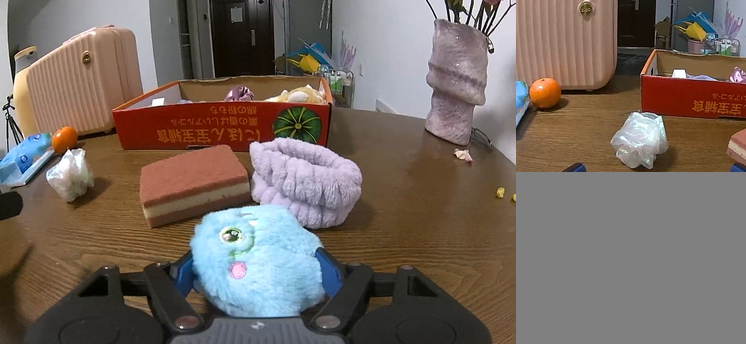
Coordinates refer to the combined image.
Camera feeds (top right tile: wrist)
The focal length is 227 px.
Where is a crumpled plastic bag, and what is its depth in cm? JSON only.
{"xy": [640, 139], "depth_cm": 23.9}
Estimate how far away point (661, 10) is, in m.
4.41
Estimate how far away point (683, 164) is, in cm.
27.9
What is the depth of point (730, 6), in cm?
214.8
